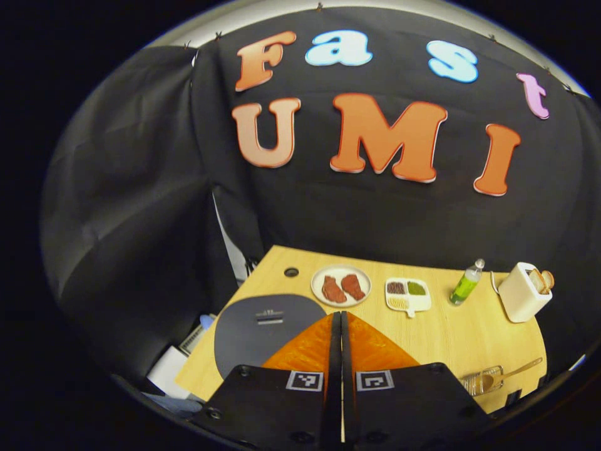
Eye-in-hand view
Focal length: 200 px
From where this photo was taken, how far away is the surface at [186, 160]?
About 811 millimeters

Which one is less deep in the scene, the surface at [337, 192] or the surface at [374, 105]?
The surface at [374, 105]

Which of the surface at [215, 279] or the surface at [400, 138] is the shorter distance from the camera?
The surface at [400, 138]

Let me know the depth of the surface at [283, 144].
About 716 millimeters

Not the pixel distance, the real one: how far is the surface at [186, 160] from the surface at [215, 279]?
About 838 millimeters

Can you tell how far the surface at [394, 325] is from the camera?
About 453 millimeters

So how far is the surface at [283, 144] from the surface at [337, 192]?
About 300 millimeters

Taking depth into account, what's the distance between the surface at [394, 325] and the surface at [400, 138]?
About 657 millimeters

